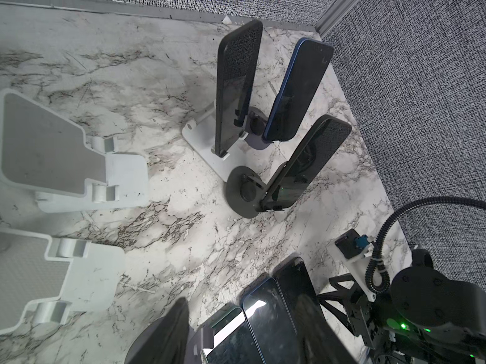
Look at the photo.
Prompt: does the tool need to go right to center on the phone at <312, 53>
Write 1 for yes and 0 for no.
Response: 1

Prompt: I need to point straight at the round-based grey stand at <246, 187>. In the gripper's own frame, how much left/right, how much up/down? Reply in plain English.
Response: The in-plane displacement from the gripper axis to the round-based grey stand at <246, 187> amounts to 0.01m right and 0.07m down.

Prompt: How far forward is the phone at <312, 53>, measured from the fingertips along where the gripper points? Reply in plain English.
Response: The fingertips would draw even with the phone at <312, 53> after a forward move of 0.27m.

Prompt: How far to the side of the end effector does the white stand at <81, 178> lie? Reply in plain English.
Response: Measured left/right from the fingertips, the white stand at <81, 178> sits 0.14m left.

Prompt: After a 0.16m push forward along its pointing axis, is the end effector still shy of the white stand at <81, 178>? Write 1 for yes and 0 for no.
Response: 0

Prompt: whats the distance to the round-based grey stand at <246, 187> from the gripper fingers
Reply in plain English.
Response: From the fingertips, the distance to the round-based grey stand at <246, 187> comes to 0.27m.

